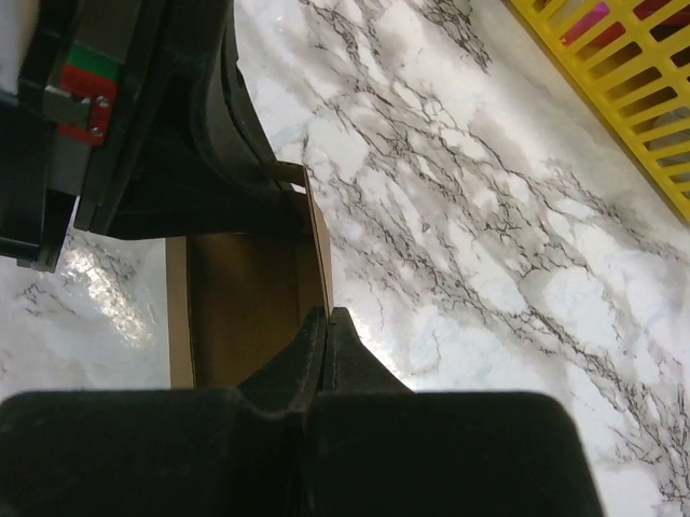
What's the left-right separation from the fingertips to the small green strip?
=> Left by 40 mm
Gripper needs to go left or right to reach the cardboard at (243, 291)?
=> Left
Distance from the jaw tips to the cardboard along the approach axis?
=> About 57 mm
